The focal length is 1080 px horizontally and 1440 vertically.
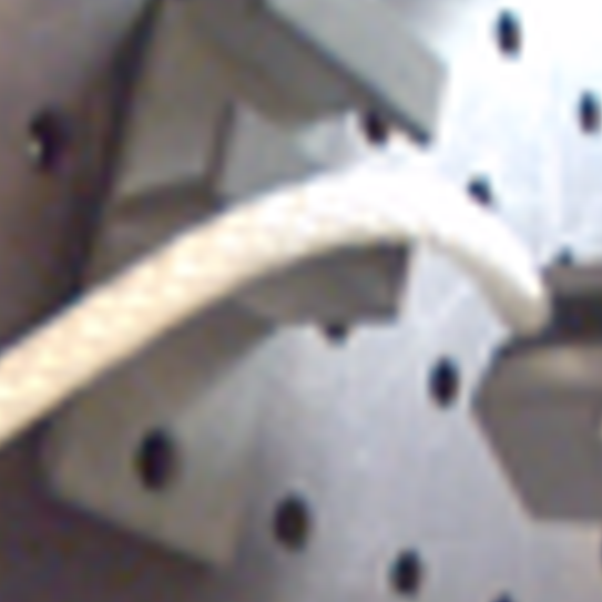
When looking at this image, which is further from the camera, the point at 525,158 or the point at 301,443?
the point at 525,158

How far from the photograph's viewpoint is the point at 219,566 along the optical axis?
0.486ft

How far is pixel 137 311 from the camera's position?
0.112m

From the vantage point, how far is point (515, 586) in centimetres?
18.5

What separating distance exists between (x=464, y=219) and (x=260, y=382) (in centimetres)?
4.1

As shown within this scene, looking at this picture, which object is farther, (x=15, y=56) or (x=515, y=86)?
(x=515, y=86)

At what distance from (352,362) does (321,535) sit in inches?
0.80

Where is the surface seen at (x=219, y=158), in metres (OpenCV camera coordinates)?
(-0.009, -0.012, 0.118)

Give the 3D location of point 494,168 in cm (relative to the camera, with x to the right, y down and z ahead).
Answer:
(3.3, -1.7, 18.3)

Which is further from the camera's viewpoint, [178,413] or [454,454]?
[454,454]

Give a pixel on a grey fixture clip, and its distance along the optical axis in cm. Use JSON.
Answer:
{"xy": [270, 86], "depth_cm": 14.6}

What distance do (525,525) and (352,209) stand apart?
8.9 cm

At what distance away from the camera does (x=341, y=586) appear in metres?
0.161

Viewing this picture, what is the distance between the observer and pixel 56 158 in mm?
140

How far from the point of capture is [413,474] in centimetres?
17.0

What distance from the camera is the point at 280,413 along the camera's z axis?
0.508ft

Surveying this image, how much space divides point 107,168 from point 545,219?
0.287 ft

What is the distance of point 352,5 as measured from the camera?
0.420 feet
